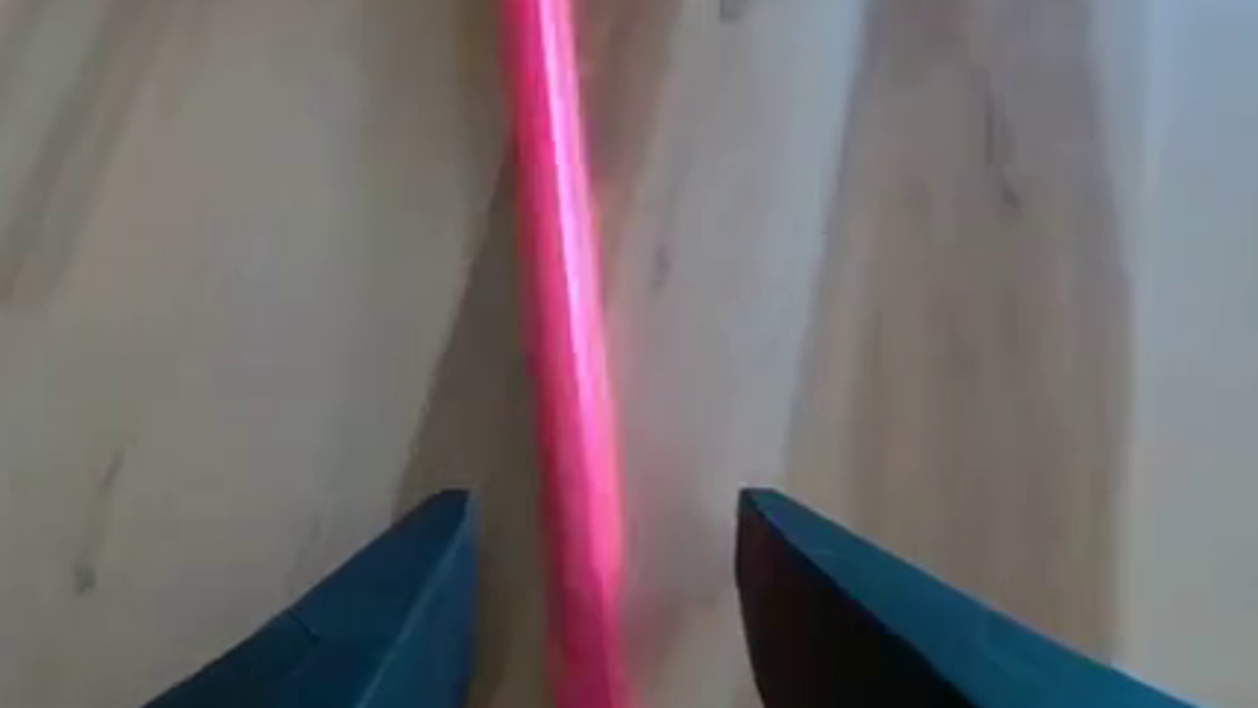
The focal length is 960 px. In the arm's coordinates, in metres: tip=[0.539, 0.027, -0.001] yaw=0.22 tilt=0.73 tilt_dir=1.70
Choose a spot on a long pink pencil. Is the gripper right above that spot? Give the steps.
Long pink pencil: pixel (583, 512)
Going straight down, the gripper lands at: (618, 527)
Gap right in the picture ≈ -0.004 m
Gap up in the picture ≈ 0.001 m
Picture right, in the arm's axes = (cos(yaw), sin(yaw)) = (cos(0.22), sin(0.22)) = (0.976, 0.218)
Picture up, in the arm's axes = (-sin(yaw), cos(yaw)) = (-0.218, 0.976)
Move = gap right × picture right + gap up × picture up = -0.004 × (0.976, 0.218) + 0.001 × (-0.218, 0.976) = (-0.004, 0.000) m
Goal = tip + move = (0.539, 0.027) + (-0.004, 0.000) = (0.535, 0.027) m
Distance to move = √((-0.004)² + 0.000²) = 0.004 m
Lined up (within 0.02 m)? 0.004 < 0.02, so yes
